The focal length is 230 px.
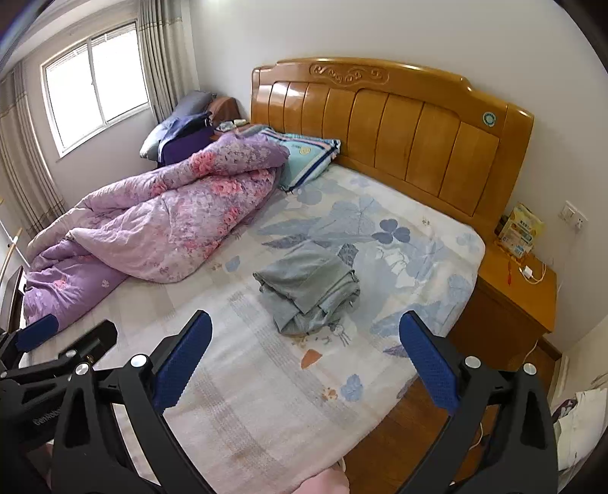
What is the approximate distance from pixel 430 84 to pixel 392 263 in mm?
717

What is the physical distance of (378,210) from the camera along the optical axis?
3.030 feet

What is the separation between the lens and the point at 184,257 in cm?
73.4

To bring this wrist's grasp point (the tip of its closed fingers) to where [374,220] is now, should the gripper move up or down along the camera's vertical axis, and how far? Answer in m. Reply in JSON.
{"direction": "up", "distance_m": 0.144}

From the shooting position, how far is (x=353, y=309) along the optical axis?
63.7cm

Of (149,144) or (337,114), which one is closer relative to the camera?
(337,114)

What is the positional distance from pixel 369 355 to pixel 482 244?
650 millimetres

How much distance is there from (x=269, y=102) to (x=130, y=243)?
1271 mm

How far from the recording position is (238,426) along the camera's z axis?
0.42m

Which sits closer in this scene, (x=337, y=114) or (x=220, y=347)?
(x=220, y=347)

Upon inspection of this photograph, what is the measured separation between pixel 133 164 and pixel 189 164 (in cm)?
237.3

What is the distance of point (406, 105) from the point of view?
779 mm

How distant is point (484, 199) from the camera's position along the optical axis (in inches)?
27.32

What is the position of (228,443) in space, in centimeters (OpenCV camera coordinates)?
(-17.5, 45.8, 38.6)

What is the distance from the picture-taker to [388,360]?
517mm

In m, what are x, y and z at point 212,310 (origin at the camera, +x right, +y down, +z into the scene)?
(-0.278, 0.190, 0.660)

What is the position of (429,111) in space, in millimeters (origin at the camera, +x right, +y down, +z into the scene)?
(498, -539, 715)

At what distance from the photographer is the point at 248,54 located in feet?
4.61

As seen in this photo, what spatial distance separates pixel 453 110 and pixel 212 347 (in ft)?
3.74

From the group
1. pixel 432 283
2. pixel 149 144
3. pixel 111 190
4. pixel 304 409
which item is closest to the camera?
pixel 304 409

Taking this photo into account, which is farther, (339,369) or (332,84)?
(332,84)

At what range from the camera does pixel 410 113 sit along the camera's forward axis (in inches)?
30.83

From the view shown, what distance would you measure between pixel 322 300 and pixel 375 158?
756mm

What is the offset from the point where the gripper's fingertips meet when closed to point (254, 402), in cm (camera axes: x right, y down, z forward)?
(-11.8, 33.4, 33.5)

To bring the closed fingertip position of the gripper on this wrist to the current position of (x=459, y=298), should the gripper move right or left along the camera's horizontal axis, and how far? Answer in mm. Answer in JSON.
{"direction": "right", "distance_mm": 498}

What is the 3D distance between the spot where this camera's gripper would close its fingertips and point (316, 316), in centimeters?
48.3

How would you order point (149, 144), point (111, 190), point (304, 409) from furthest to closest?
point (149, 144)
point (111, 190)
point (304, 409)
